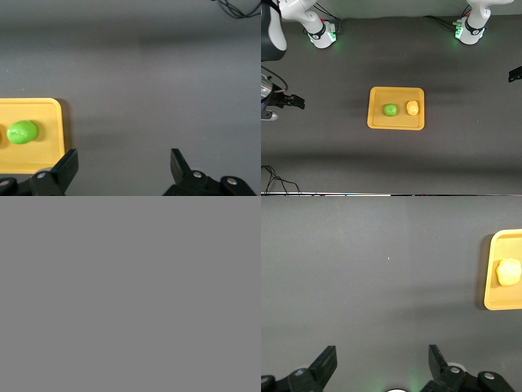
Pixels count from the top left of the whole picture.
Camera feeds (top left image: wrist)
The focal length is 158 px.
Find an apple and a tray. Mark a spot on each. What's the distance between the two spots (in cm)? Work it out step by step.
Apple: pixel (22, 132), depth ≈ 48.7 cm
Tray: pixel (48, 122), depth ≈ 54.4 cm
Offset in the image plane ≈ 5.7 cm
Depth offset = 54.4 - 48.7 = 5.7 cm
Total distance = √(offset in the image plane² + depth offset²) = √(5.7² + 5.7²) = 8.1 cm
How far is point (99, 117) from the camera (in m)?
0.535
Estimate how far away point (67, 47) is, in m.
0.510
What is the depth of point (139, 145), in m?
0.540
